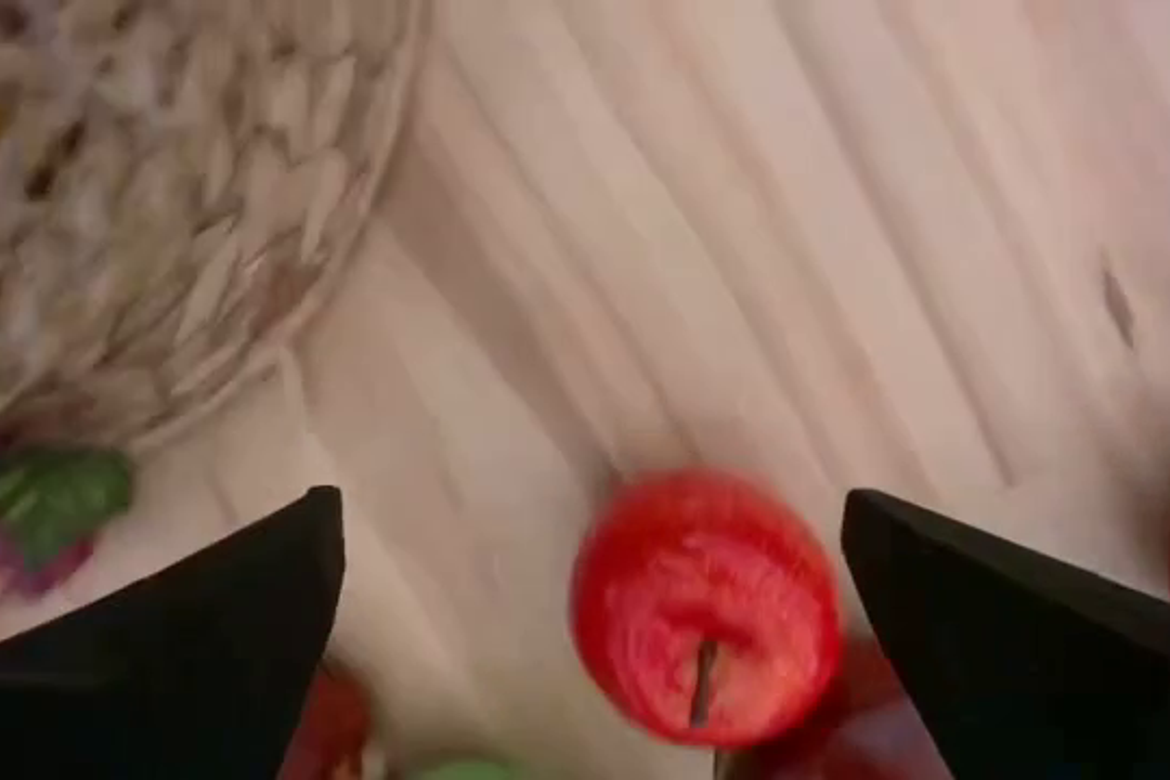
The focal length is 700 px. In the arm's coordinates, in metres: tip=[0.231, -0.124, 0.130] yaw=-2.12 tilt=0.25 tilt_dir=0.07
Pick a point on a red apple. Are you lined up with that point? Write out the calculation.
Red apple: at (705, 607)
Spot straight below the gripper: (627, 387)
Gap right in the picture ≈ 0.023 m
Gap up in the picture ≈ -0.051 m
Picture right, in the arm's axes = (cos(yaw), sin(yaw)) = (cos(-2.12), sin(-2.12)) = (-0.522, -0.853)
Picture up, in the arm's axes = (-sin(yaw), cos(yaw)) = (0.853, -0.522)
Move = gap right · picture right + gap up · picture up = 0.023 · (-0.522, -0.853) + (-0.051) · (0.853, -0.522) = (-0.056, 0.007) m
New position = tip + move = (0.231, -0.124) + (-0.056, 0.007) = (0.175, -0.117) m
Length of the move = √((-0.056)² + 0.007²) = 0.056 m
Lined up (within 0.02 m)? 0.056 ≥ 0.02, so no
